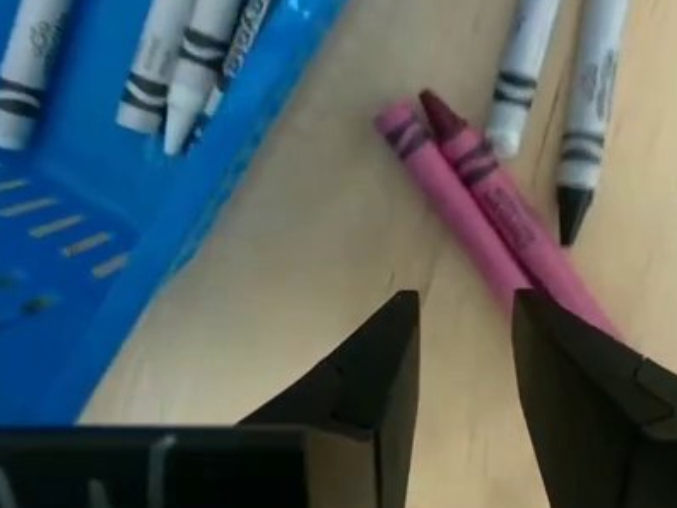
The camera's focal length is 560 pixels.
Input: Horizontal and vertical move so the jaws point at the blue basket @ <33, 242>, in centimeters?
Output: left: 8.2 centimetres, up: 1.5 centimetres
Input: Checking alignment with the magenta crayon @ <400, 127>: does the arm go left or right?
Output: left
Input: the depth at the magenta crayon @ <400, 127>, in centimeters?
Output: 11.8 centimetres
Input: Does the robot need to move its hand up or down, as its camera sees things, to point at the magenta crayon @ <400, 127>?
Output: up
